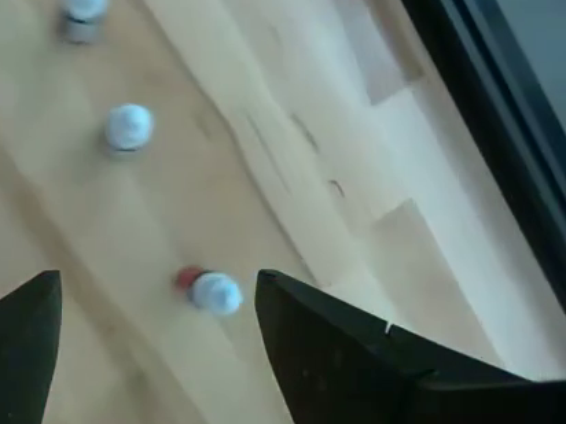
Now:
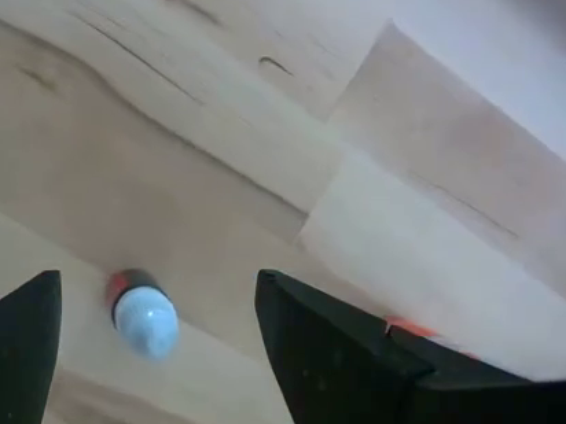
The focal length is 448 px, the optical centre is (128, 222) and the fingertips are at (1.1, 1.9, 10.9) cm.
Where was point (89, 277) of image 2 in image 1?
[172, 261]
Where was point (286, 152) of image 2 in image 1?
[323, 243]
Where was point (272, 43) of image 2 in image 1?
[342, 174]
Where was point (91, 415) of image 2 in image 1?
[127, 356]
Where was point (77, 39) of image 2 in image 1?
[235, 116]
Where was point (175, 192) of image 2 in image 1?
[248, 234]
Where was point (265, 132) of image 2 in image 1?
[316, 225]
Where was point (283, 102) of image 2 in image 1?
[334, 212]
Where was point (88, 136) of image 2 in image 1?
[215, 176]
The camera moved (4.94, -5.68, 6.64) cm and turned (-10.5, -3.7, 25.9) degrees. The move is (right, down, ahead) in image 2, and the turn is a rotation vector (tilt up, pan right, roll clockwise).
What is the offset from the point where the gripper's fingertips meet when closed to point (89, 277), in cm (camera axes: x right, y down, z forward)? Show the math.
Match in image 1: (172, 261)
Lens distortion: small
Corrected for the turn = (172, 261) rotated by (10.5, 3.7, -25.9) degrees = (195, 151)
Disparity in y = 151 - 277 = -126 px
Pixels from centre = 151 - 222 = -71 px
Depth = (focal length · move down - pixels from centre · move ahead) / disparity = (448 · (-5.68) - (-71) · 6.64) / (-126) = (-2544.64 - (-471.44)) / (-126) = -2073.2 / (-126) = 16.5 cm
Right of the camera = (x - centre x) · depth / focal length = (89 - 128) · 16.5 / 448 = -1.4 cm
Down from the camera = (y - centre y) · depth / focal length = (277 - 222) · 16.5 / 448 = 2.0 cm
From the fingertips = (right, down, depth) - fingertips = (-1.4, 2.0, 16.5) - (1.1, 1.9, 10.9) = (-2.5, 0.1, 5.6) cm
Between the fingers? no
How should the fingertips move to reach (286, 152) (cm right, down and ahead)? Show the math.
Match in image 1: (323, 243)
Lens distortion: small
Corrected for the turn = (323, 243) rotated by (10.5, 3.7, -25.9) degrees = (333, 63)
Disparity in y = 63 - 152 = -89 px
Pixels from centre = 63 - 222 = -159 px
Depth = (focal length · move down - pixels from centre · move ahead) / disparity = (448 · (-5.68) - (-159) · 6.64) / (-89) = (-2544.64 - (-1055.76)) / (-89) = -1488.88 / (-89) = 16.7 cm
Right of the camera = (x - centre x) · depth / focal length = (286 - 128) · 16.7 / 448 = 5.9 cm
Down from the camera = (y - centre y) · depth / focal length = (152 - 222) · 16.7 / 448 = -2.6 cm
From the fingertips = (right, down, depth) - fingertips = (5.9, -2.6, 16.7) - (1.1, 1.9, 10.9) = (4.8, -4.5, 5.8) cm
Between the fingers? no
